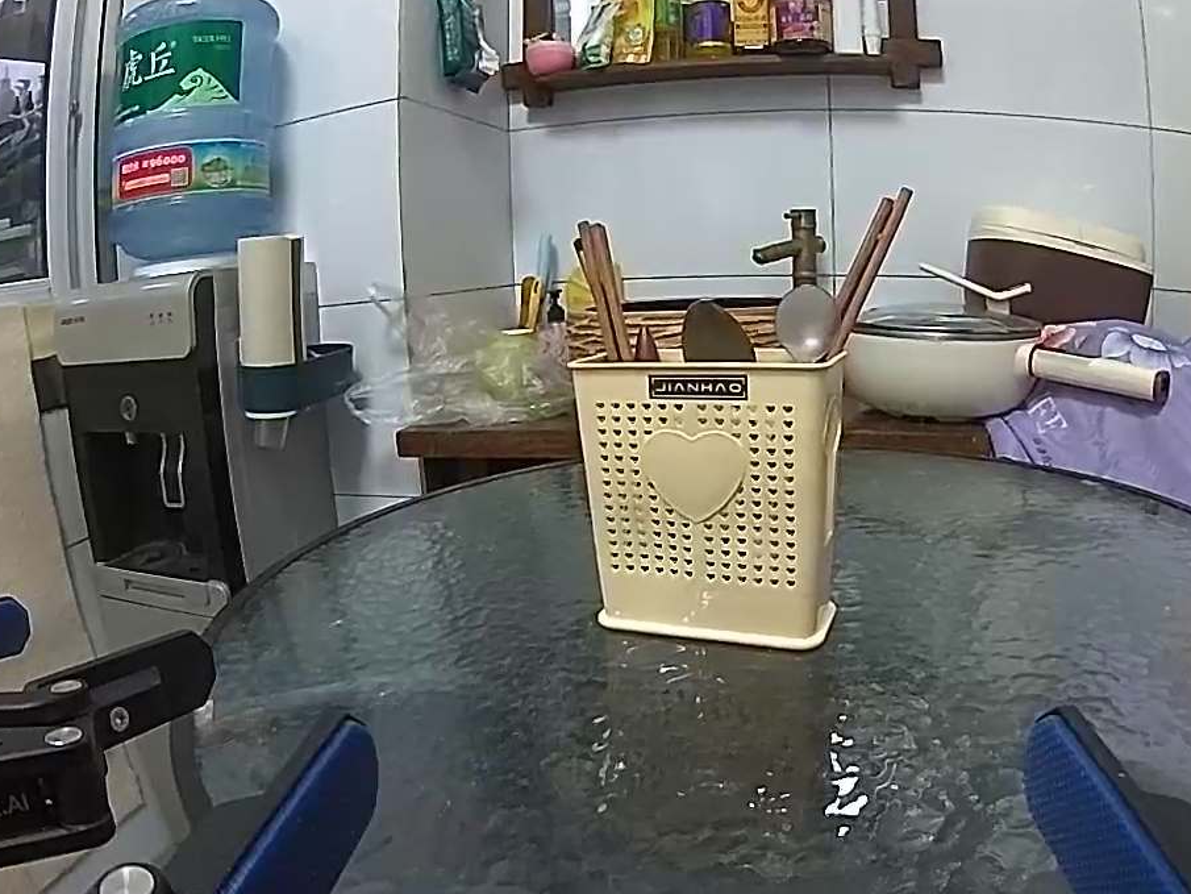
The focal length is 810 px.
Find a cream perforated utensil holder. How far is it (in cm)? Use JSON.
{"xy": [708, 458], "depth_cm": 42.4}
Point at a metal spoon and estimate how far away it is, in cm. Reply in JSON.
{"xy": [811, 310], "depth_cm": 43.9}
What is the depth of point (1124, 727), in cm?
33.8
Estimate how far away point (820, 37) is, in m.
1.180
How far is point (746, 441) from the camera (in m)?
0.416
